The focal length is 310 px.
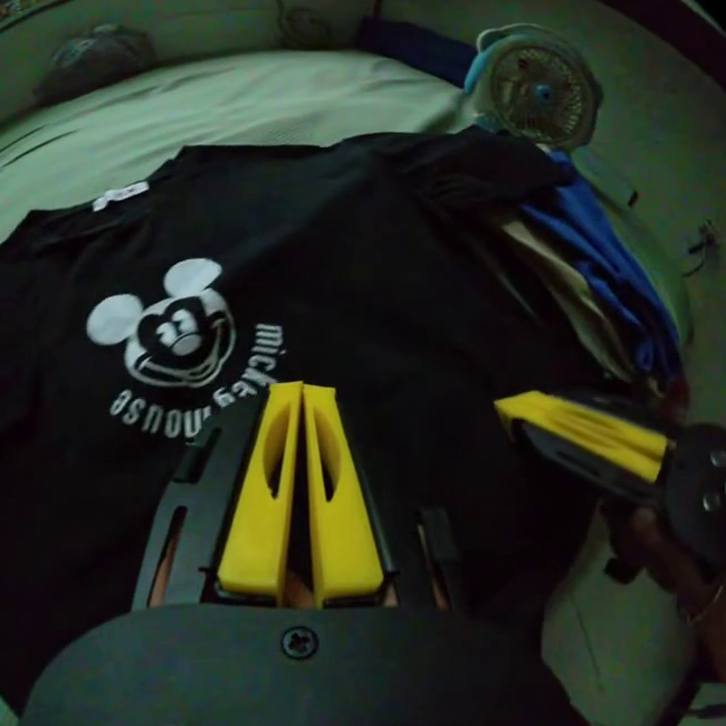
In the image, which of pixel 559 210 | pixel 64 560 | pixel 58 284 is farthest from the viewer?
pixel 559 210

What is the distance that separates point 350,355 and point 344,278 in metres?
0.083

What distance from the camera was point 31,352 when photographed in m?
0.180

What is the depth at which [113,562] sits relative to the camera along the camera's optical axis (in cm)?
14.1

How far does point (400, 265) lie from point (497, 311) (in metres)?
0.116

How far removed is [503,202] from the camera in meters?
0.337

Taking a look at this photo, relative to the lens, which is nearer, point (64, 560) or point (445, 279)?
point (64, 560)

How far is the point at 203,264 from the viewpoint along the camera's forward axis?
0.274 m

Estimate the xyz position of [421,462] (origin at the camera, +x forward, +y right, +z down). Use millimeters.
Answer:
(240, 48, 78)

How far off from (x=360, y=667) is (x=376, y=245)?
13.42 inches

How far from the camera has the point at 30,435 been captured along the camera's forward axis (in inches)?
6.03

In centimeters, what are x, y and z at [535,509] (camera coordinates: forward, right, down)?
(25.1, 16.7, 12.9)

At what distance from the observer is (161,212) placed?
299 millimetres

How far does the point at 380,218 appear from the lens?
343mm

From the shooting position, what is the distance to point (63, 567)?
0.122m

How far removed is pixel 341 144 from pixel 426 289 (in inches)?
11.85

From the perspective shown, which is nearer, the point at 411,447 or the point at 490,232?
the point at 411,447

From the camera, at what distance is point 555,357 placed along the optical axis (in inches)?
12.68

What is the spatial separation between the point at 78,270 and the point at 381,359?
328 millimetres

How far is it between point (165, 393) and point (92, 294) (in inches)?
5.74

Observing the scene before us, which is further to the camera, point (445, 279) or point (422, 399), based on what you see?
point (445, 279)

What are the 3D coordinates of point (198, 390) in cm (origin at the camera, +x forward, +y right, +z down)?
(22.3, -12.9, 1.9)

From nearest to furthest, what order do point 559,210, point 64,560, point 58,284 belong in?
point 64,560, point 58,284, point 559,210
